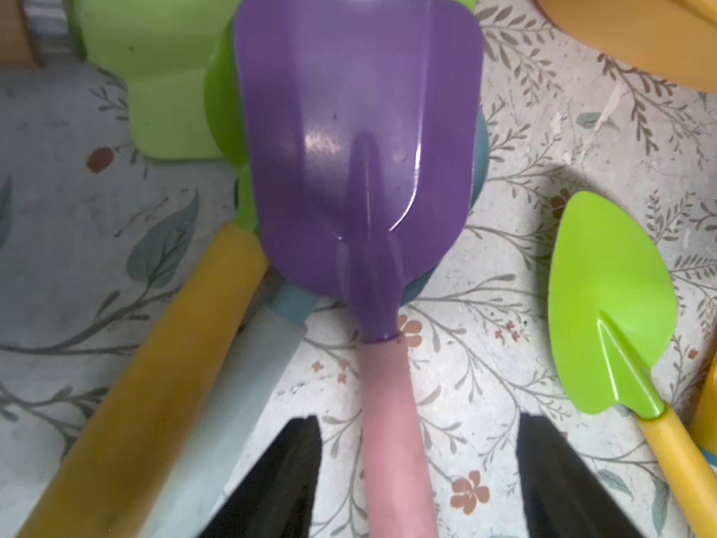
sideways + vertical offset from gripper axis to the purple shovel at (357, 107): left by 14 mm and up by 65 mm
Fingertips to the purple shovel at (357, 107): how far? 78 mm
